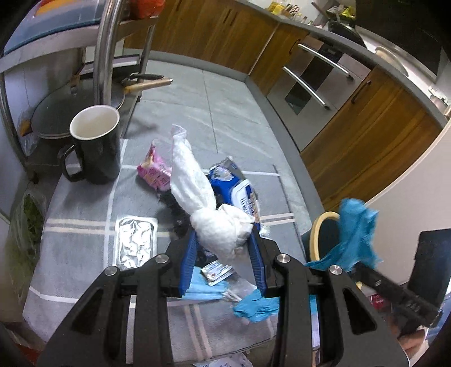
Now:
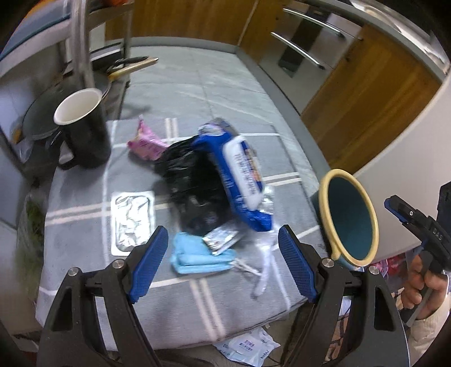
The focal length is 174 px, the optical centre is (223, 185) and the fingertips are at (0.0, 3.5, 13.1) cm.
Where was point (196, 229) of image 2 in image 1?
[196, 260]
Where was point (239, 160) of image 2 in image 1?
[243, 204]
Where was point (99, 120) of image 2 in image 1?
[112, 138]
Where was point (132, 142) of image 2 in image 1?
[142, 168]
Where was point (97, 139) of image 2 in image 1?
[107, 156]
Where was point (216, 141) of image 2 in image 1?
[225, 186]
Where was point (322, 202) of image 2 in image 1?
[312, 243]
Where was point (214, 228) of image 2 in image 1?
[212, 261]
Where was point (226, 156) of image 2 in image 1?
[233, 200]
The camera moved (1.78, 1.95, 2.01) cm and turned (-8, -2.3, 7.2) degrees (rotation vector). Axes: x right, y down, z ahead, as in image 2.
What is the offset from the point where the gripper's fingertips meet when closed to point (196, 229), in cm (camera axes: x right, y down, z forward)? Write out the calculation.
In image 1: (196, 260)
Lens distortion: small
With the camera's turn undone = (196, 260) rotated by (8, 2.3, -7.2) degrees = (212, 235)
Shift in x = 212 − 196 = 16 px
Pixels from centre = 212 − 223 = -11 px
Depth = (focal length × move right − pixels from centre × move ahead) / shift = (174 × 1.78 − (-11) × 2.01) / 16 = (309.72 − (-22.11)) / 16 = 331.83 / 16 = 20.7 cm
Right of the camera ≈ -3.3 cm
Down from the camera ≈ 5.4 cm
Offset = (right, down, depth) − fingertips = (-3.3, 5.4, 20.7) − (0.0, 3.5, 13.1) = (-3.3, 1.9, 7.6) cm
Would closing now pinch that exact spot? no
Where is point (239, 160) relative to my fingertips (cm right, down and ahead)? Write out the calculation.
In image 1: (243, 204)
Lens distortion: small
With the camera's turn undone = (243, 204) rotated by (8, 2.3, -7.2) degrees = (251, 177)
Shift in y = 177 − 160 = 17 px
Pixels from centre = 177 − 185 = -8 px
Depth = (focal length × move down − pixels from centre × move ahead) / shift = (174 × 1.95 − (-8) × 2.01) / 17 = (339.3 − (-16.08)) / 17 = 355.38 / 17 = 20.9 cm
Right of the camera = (x − centre x) × depth / focal length = (239 − 223) × 20.9 / 174 = 1.9 cm
Down from the camera = (y − centre y) × depth / focal length = (160 − 185) × 20.9 / 174 = -3.0 cm
Offset = (right, down, depth) − fingertips = (1.9, -3.0, 20.9) − (0.0, 3.5, 13.1) = (1.9, -6.5, 7.8) cm
Would closing now pinch that exact spot? no
